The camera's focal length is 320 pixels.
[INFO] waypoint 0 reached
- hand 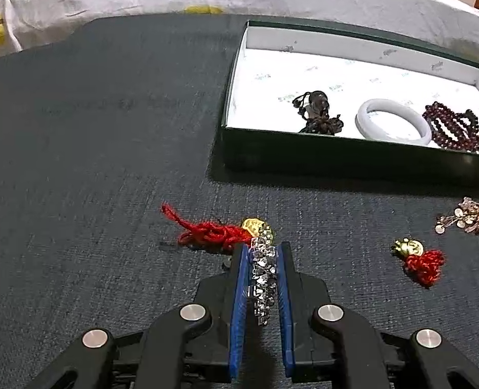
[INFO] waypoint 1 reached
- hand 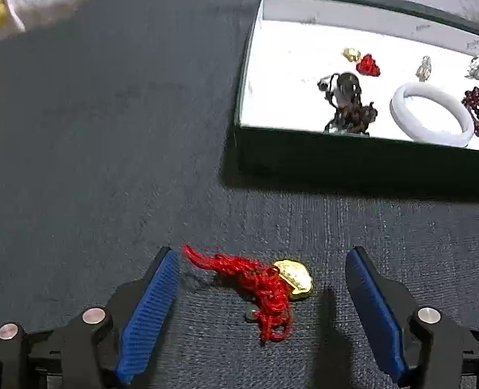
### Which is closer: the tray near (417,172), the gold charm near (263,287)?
gold charm

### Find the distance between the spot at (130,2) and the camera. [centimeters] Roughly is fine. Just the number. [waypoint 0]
52

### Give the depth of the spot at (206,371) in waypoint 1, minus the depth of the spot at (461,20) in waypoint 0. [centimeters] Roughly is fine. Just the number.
-35

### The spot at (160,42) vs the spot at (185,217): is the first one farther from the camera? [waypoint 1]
Yep.

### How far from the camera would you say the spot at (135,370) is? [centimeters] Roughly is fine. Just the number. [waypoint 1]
7

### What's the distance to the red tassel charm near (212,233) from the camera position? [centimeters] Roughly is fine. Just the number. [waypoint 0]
17

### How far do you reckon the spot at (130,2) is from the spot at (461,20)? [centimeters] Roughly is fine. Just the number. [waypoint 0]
68

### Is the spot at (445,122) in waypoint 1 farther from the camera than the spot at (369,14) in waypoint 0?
Nope.

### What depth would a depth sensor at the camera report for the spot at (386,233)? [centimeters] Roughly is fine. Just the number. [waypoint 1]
15

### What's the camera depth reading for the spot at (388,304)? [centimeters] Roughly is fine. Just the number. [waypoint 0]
15

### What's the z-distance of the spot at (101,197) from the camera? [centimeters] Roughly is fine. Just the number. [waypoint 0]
19

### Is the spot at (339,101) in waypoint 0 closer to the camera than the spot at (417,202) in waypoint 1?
Nope.

